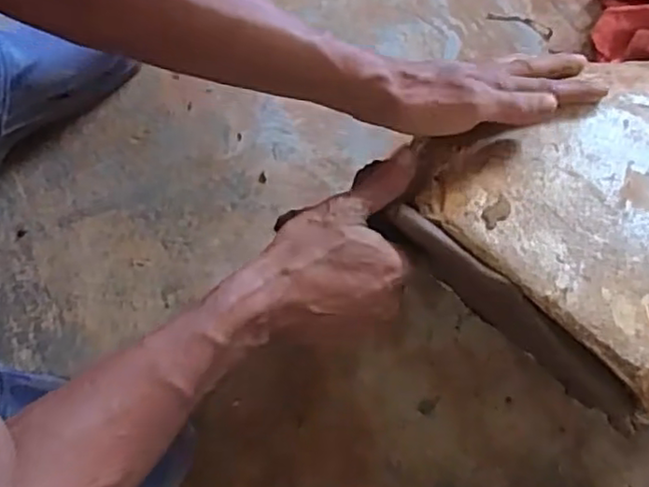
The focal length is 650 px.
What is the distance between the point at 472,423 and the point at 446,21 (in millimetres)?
367

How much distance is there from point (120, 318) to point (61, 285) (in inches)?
2.42

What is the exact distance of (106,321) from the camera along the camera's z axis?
56.4 cm

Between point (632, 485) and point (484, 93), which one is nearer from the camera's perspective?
point (484, 93)

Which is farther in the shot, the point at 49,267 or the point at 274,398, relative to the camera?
the point at 49,267

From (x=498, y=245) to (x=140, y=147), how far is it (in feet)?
1.130

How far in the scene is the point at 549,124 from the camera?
44.3cm

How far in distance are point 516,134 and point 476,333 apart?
173mm

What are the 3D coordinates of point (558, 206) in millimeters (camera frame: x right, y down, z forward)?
(160, -26, 424)

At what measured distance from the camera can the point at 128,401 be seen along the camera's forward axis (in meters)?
0.390

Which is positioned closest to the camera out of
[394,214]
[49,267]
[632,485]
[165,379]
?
[165,379]

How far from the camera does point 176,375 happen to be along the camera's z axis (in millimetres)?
398

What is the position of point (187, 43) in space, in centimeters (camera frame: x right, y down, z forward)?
(-8.0, -11.8, 37.9)

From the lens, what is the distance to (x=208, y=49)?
0.384m

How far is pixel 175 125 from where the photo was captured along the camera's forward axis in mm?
602

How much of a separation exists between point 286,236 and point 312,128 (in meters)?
0.187

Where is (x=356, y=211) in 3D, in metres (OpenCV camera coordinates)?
(0.022, -0.022, 0.430)

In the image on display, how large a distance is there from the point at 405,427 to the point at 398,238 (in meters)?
0.162

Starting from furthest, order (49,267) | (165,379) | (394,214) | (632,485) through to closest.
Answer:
(49,267) > (632,485) > (394,214) > (165,379)

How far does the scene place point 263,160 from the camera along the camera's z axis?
1.920 ft

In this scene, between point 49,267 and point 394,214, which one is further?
point 49,267

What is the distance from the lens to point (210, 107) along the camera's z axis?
604 millimetres

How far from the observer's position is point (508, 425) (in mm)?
510
